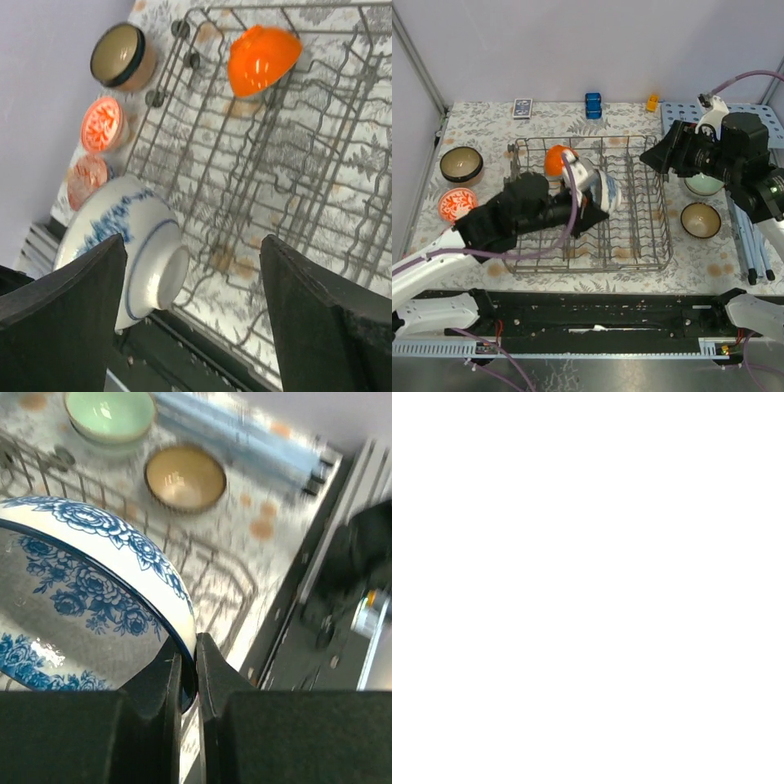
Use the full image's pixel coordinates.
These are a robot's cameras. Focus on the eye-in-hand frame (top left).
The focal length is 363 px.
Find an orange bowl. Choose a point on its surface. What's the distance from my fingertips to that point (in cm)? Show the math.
Where the fingertips would meet: at (192, 240), depth ≈ 14.9 cm
Orange bowl: at (263, 59), depth ≈ 48.3 cm
Ahead = object depth - fingertip depth = 48.3 - 14.9 = 33.4 cm
Right of the fingertips ≈ 9.3 cm
Down from the fingertips ≈ -20.1 cm
Straight-line distance = sqrt(ahead^2 + right^2 + down^2) = sqrt(33.4^2 + 9.3^2 + (-20.1)^2) = 40.1 cm
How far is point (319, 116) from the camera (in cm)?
50.1
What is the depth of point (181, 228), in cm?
60.2
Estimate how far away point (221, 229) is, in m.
0.553
